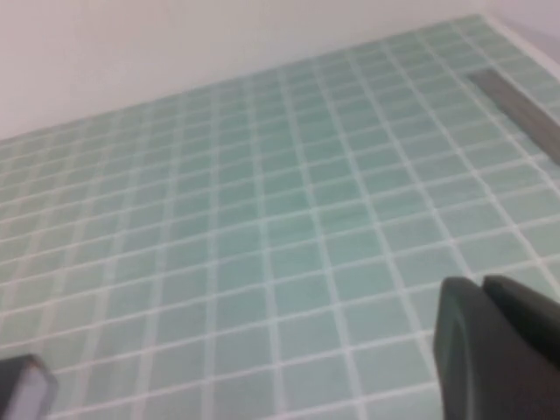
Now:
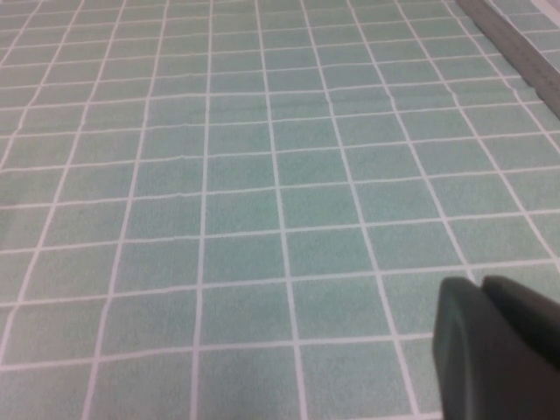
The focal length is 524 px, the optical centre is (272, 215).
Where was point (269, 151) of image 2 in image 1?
[324, 269]
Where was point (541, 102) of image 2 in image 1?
out of view
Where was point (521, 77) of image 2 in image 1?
[549, 157]
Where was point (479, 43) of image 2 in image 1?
[502, 124]
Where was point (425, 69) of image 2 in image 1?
[454, 161]
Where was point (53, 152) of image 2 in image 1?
[140, 299]
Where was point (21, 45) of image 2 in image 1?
[96, 196]
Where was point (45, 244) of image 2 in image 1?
[146, 391]
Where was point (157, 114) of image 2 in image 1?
[221, 246]
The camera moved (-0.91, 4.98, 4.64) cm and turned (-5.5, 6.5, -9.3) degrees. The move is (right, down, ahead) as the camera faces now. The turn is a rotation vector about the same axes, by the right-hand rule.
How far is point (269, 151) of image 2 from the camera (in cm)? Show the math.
In image 1: (324, 269)
Lens distortion: small
With the camera's turn undone = (324, 269) rotated by (5.5, -6.5, 9.3) degrees = (259, 221)
Disparity in y = 221 - 151 = 70 px
Pixels from centre = 221 - 215 = 6 px
Depth = (focal length × move down - pixels from centre × move ahead) / disparity = (524 × 4.98 - 6 × 4.64) / 70 = (2609.52 - 27.84) / 70 = 2581.68 / 70 = 36.9 cm
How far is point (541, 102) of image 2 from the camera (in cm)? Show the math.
In image 1: out of view, so can't triangulate
Depth ≈ 40.2 cm
